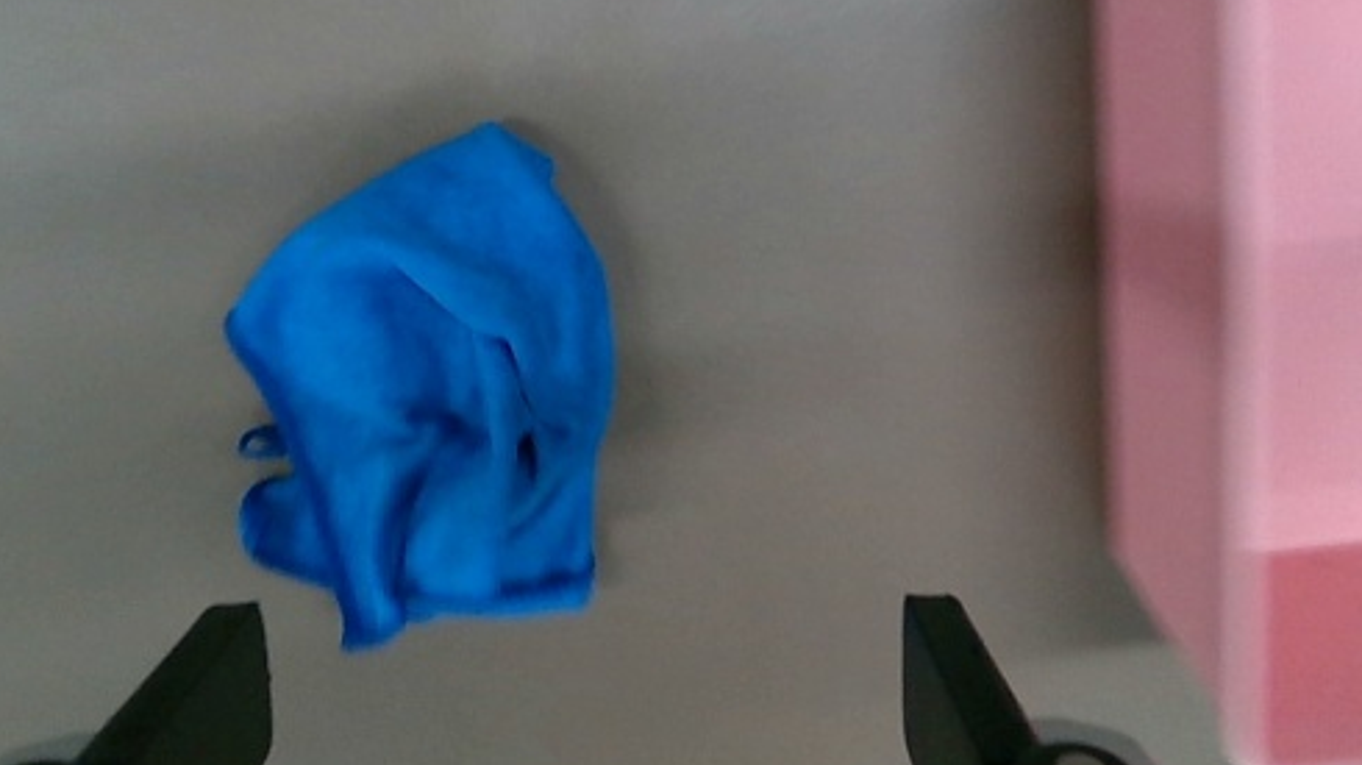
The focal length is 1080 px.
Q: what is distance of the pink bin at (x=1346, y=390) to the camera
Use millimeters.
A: 372 mm
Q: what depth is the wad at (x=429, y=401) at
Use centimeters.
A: 33.3 cm
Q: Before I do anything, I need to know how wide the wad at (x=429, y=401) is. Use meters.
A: 0.108 m
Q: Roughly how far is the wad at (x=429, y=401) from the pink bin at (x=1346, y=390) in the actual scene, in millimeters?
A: 313 mm
